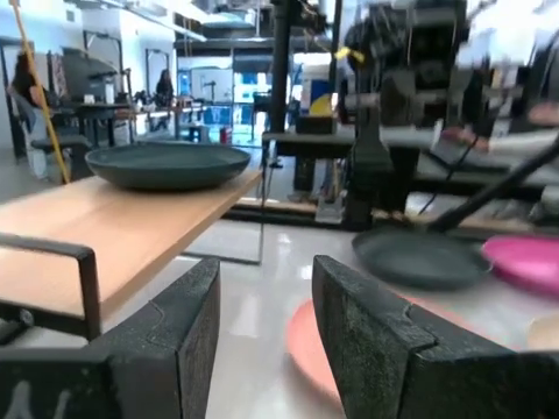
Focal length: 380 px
<question>Which side would I find the dark teal plate located at 181,169 on relative to my fingers, left or right? Reply in plain English.</question>
<answer>With the gripper as reference, the dark teal plate located at 181,169 sits to the left.</answer>
<question>Along the direction of approach, how far does the dark teal plate located at 181,169 lie ahead of the tips? Reply in plain English.</question>
<answer>Counting only the direction the gripper points, the dark teal plate located at 181,169 is ahead of the jaw tips by 27 centimetres.</answer>
